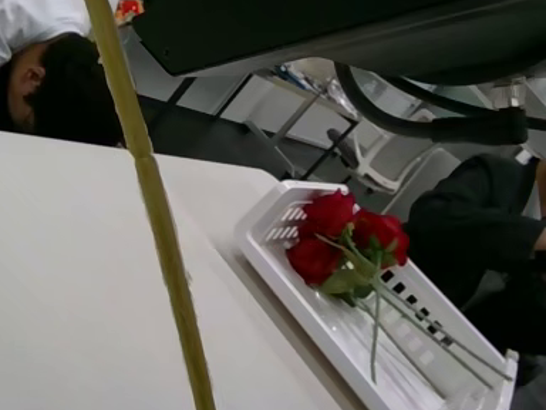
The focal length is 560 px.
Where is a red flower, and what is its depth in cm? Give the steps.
Location: (314, 261)
Opposite edges: (299, 242), (330, 273)
Apparent size = √((330 − 299)² + (273 − 242)²) = 44 px
Physical size ≈ 6.2 cm
Depth = focal length × physical size ÷ apparent size = 560 × 6.2 ÷ 44 = 78.9 cm
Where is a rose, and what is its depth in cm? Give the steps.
Location: (333, 212)
Opposite edges: (307, 215), (354, 213)
Apparent size = √((354 − 307)² + (215 − 213)²) = 47 px
Physical size ≈ 6.6 cm
Depth = focal length × physical size ÷ apparent size = 560 × 6.6 ÷ 47 = 78.6 cm
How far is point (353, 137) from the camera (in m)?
3.54
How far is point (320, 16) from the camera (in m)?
0.11
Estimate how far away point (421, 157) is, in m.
3.59
